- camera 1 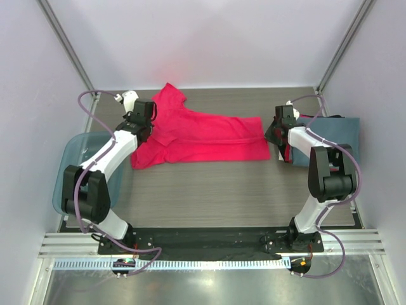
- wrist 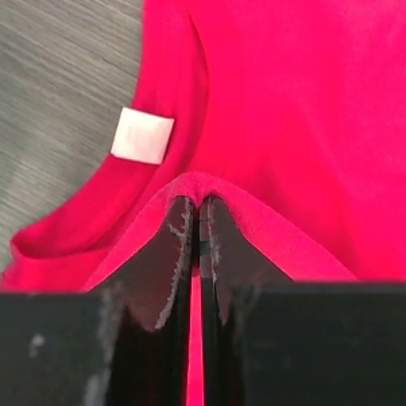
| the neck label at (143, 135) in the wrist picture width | 28 millimetres |
